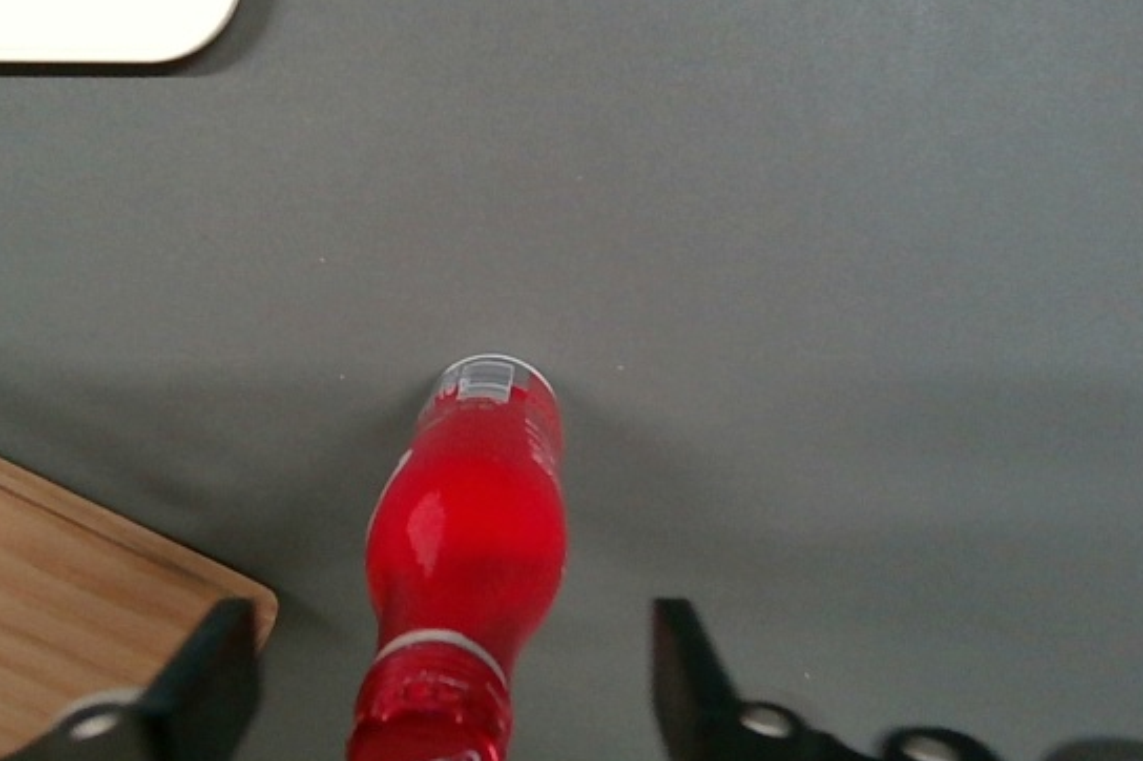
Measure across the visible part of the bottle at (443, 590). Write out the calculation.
Actual span: about 4.2 cm
Endpoints: (366, 568), (543, 619)
Span in pixels = sqrt((543 - 366)^2 + (619 - 568)^2) = 184 px
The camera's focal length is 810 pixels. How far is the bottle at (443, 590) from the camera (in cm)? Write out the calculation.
Distance = focal length * actual span / span in pixels = 810 * 4.2 / 184 = 18.5 cm
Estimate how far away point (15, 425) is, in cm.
32.2
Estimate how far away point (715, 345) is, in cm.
30.8
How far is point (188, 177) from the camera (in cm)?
29.8
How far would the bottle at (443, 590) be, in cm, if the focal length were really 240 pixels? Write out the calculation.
Distance = focal length * actual span / span in pixels = 240 * 4.2 / 184 = 5.5 cm
